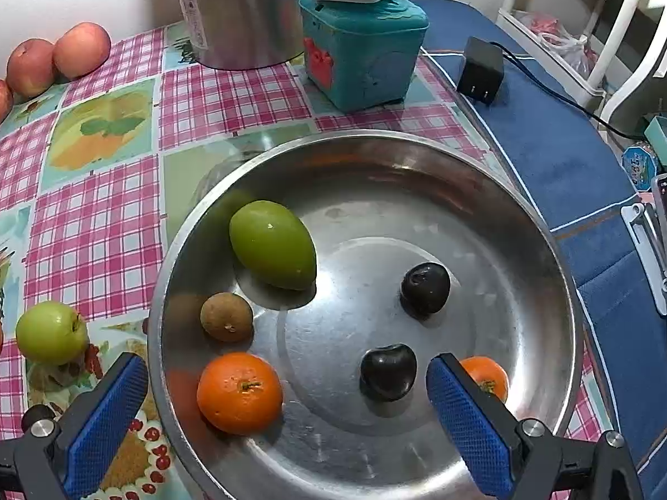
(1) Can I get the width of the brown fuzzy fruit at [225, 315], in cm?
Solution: Close to 2.7 centimeters.
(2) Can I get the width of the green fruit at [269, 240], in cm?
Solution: Close to 3.7 centimeters.
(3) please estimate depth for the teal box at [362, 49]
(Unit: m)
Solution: That's 0.194 meters.
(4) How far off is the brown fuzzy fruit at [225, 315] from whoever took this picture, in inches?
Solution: Maybe 6.5 inches.
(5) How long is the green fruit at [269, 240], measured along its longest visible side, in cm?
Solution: About 5.5 centimeters.
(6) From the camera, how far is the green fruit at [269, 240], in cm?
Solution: Roughly 17.1 centimeters from the viewpoint.
